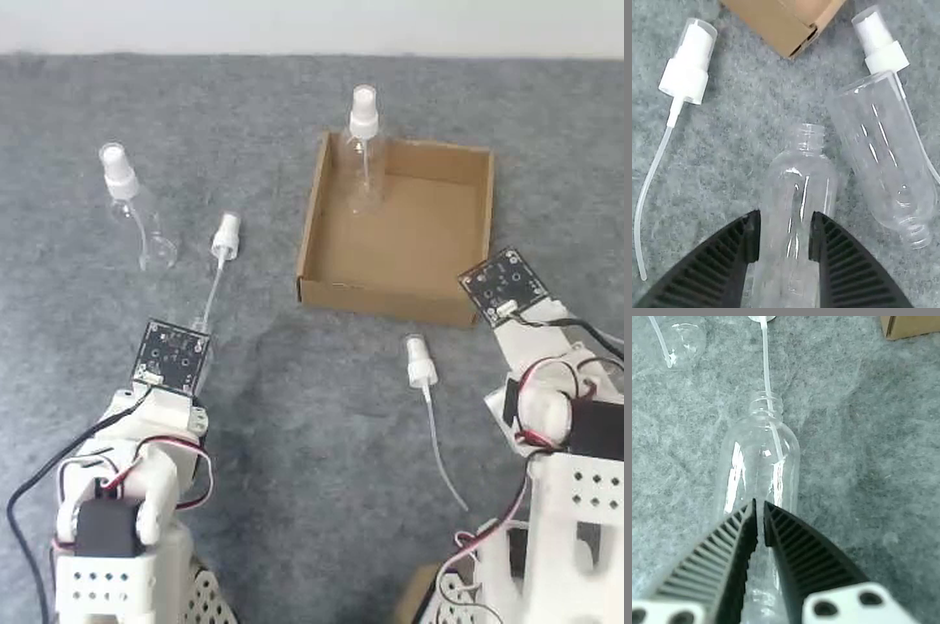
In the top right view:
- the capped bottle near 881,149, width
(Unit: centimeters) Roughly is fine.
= 5
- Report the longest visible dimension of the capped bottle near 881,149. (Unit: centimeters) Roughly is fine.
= 12
